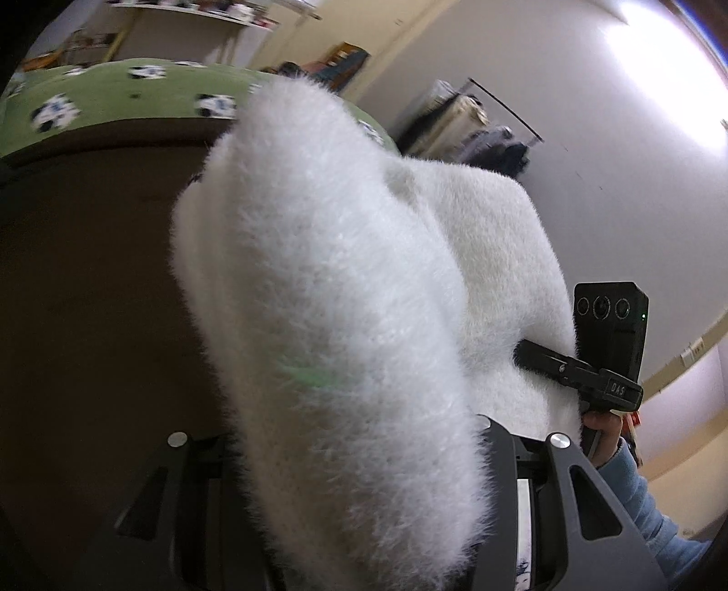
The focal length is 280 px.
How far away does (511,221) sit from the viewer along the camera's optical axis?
0.167m

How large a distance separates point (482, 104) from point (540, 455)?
6.003 ft

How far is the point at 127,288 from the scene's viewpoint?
0.858ft

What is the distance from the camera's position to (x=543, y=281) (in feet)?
0.528

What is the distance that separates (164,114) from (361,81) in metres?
2.289

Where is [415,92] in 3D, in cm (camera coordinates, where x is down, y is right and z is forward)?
(-167.4, 40.7, 177.0)

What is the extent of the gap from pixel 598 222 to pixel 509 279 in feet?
5.483

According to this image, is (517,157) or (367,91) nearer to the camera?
(517,157)

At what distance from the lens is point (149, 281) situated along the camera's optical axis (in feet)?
0.955

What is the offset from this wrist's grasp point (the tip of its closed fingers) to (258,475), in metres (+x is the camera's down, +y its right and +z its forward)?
(0.012, -0.028, -0.071)

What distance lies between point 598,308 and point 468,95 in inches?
63.97

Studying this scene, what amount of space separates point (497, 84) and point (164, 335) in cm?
221.2

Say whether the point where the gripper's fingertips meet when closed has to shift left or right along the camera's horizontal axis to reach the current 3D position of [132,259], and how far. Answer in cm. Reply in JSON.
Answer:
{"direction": "left", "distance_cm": 32.4}

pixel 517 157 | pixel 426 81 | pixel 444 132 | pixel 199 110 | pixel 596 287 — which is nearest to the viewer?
pixel 596 287

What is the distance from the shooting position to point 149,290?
0.286m

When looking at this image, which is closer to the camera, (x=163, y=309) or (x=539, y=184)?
(x=163, y=309)

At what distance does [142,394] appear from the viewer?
0.719 ft

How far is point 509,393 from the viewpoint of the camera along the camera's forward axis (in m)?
0.145

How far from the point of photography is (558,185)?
1.276 meters

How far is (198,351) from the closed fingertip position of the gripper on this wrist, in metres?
0.265

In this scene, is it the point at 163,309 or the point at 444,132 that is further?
the point at 444,132

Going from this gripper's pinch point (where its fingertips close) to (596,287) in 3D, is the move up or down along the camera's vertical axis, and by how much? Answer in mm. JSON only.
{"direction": "up", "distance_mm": 47}

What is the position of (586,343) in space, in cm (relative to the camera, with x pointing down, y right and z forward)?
(4.4, 22.1, 21.1)

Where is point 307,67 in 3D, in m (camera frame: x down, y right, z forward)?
(-1.786, -0.441, 1.555)

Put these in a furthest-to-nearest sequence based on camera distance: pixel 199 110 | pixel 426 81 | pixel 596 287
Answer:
pixel 426 81, pixel 199 110, pixel 596 287

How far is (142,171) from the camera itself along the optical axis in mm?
355

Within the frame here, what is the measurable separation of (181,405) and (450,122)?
1.627 meters
